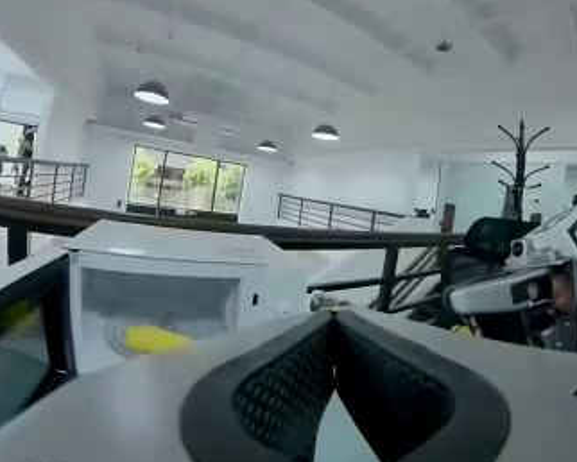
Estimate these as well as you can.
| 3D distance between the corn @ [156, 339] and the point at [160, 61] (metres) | 5.50 |
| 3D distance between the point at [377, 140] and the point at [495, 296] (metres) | 5.28 |
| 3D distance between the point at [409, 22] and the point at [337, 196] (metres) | 3.65 |
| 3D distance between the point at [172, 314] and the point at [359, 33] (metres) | 4.18 |
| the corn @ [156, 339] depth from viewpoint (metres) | 0.51 |
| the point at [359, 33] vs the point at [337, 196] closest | point at [359, 33] |
